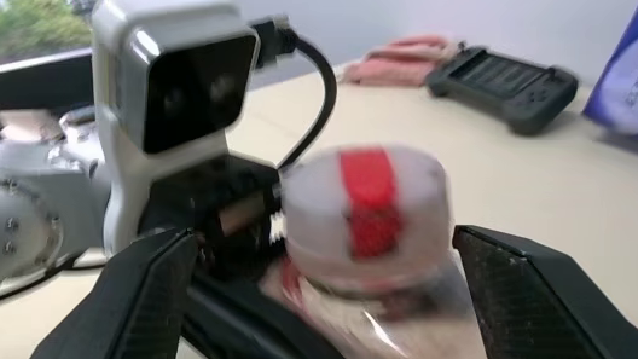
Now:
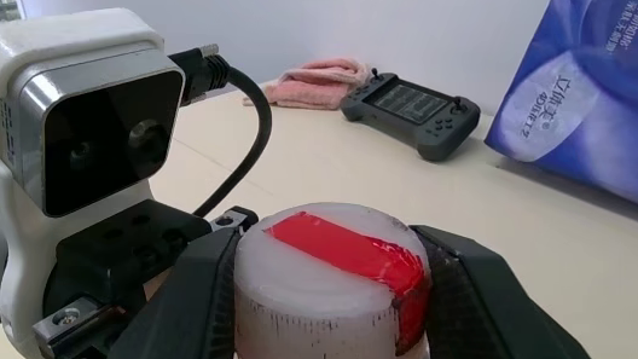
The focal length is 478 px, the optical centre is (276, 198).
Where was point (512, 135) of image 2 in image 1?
[615, 106]
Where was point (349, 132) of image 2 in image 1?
[435, 108]
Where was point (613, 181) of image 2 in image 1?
out of view
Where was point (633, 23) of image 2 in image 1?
out of view
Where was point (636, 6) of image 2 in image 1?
out of view
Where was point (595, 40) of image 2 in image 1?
out of view
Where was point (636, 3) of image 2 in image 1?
out of view
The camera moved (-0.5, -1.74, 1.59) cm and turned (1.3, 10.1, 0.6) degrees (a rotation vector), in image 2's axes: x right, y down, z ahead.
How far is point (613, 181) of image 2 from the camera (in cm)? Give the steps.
Same point in image 1: out of view, so can't triangulate
Estimated depth ≈ 44.5 cm
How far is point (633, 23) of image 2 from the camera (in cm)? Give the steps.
Same point in image 1: out of view, so can't triangulate
Estimated depth ≈ 43.5 cm
